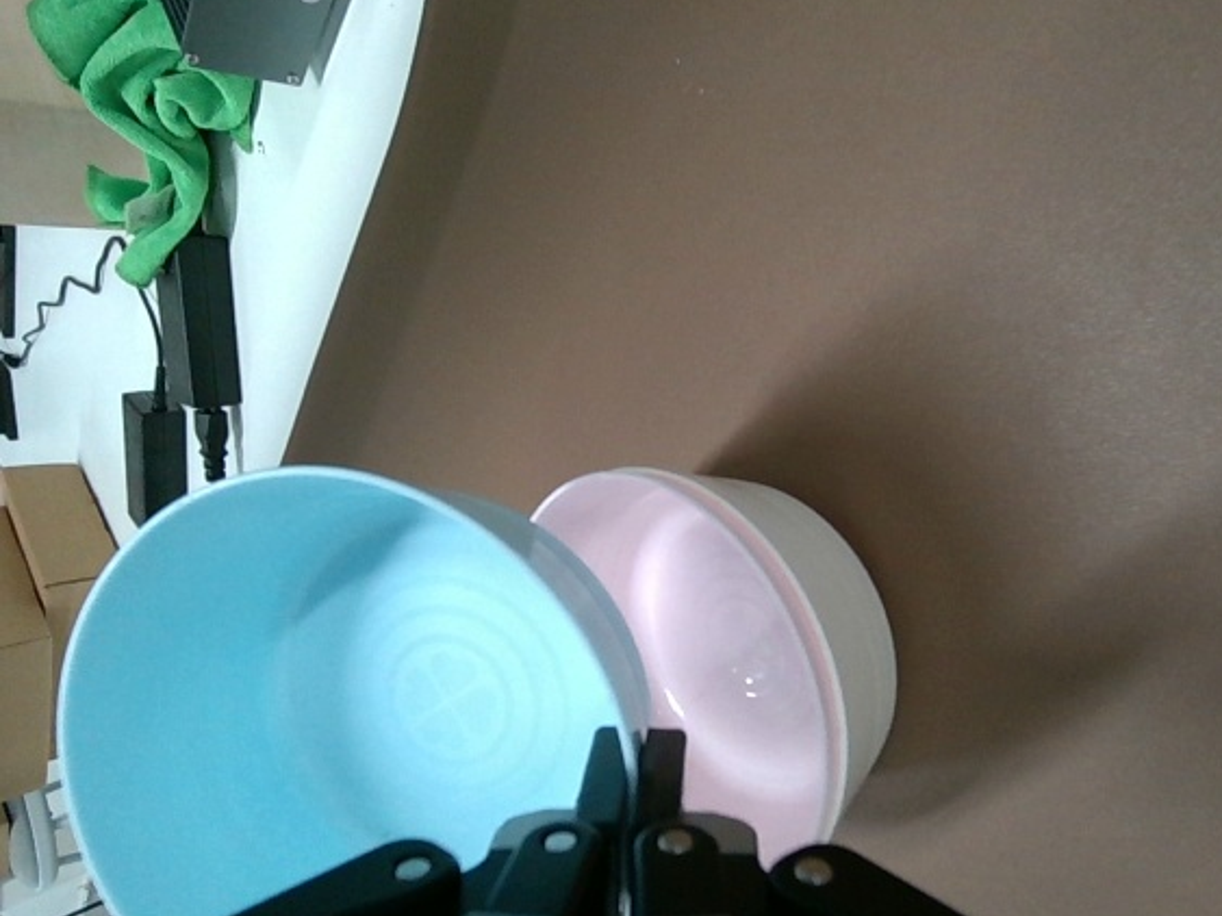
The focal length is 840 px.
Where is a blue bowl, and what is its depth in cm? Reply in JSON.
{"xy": [331, 665], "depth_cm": 20.2}
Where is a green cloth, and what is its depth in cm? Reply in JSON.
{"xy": [98, 20], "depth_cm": 47.4}
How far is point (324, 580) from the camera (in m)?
0.20
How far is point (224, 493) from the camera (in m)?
0.16
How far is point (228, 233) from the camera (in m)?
0.55
